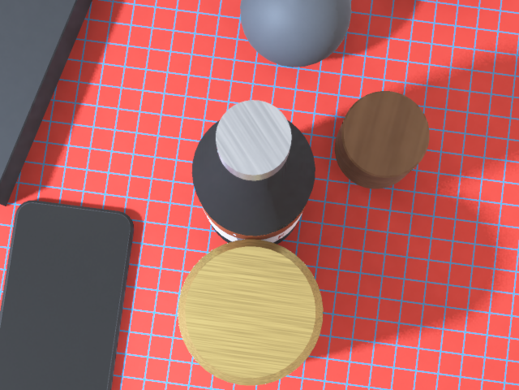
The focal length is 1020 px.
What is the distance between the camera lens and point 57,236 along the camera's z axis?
24.46 inches

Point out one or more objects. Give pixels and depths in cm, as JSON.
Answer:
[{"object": "can", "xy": [250, 312], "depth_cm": 51.5}, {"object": "bottle", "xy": [253, 173], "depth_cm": 40.2}]

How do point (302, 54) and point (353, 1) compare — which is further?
point (353, 1)

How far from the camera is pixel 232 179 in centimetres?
43.6

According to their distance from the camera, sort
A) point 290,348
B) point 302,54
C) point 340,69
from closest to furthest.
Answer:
1. point 290,348
2. point 302,54
3. point 340,69

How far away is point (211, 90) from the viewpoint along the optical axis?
0.641m

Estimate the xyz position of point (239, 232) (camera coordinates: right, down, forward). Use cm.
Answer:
(-1.0, 1.9, 50.6)

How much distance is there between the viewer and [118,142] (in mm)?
637

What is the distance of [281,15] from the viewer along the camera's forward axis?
0.581m

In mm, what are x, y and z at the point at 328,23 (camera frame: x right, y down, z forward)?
(39, -99, 587)

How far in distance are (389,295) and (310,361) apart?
63 millimetres

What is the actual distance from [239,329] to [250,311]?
0.011 meters

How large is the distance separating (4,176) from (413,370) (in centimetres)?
27.1

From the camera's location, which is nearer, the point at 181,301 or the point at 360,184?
the point at 181,301

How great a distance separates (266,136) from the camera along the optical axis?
1.323 feet

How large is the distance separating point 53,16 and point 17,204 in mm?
117

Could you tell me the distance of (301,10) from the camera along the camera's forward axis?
58.0 centimetres

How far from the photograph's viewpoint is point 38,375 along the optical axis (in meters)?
0.611
